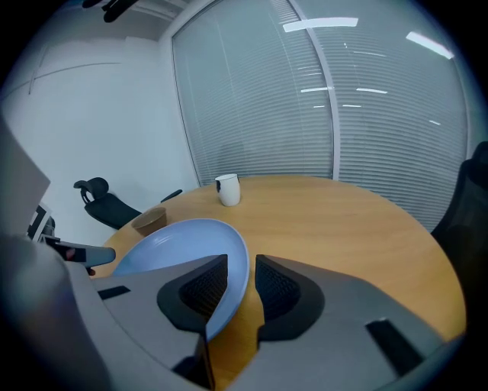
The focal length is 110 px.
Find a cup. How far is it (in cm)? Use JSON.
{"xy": [227, 183], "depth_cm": 33.3}
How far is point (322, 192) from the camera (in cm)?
35.0
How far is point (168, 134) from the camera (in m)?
0.972
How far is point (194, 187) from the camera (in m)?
1.102
